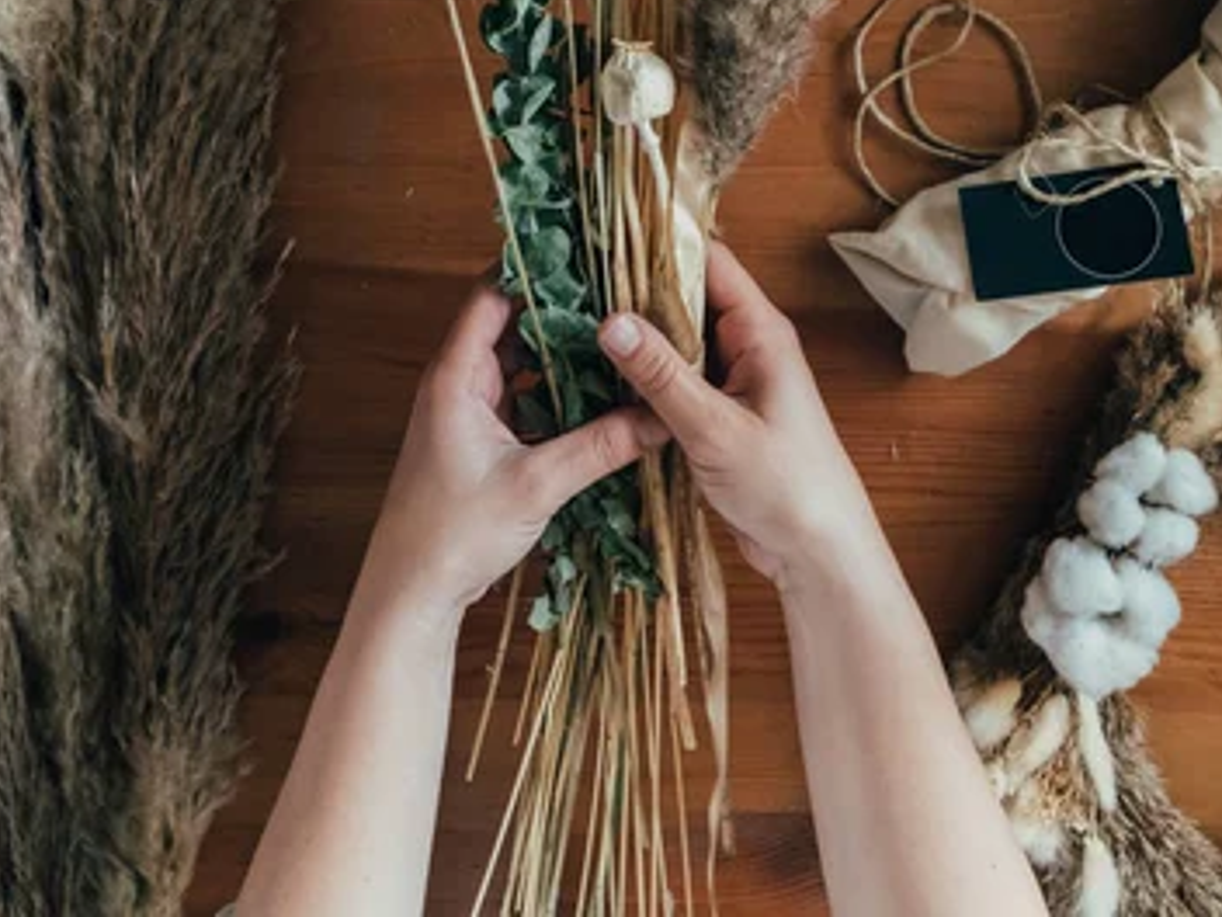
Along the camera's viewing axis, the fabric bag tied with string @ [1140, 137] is 74 centimetres out.
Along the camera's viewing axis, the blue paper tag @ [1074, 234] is 75 centimetres out.
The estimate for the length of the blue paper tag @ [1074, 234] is 8 centimetres.
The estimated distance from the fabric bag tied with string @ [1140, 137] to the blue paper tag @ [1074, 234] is 5 centimetres.
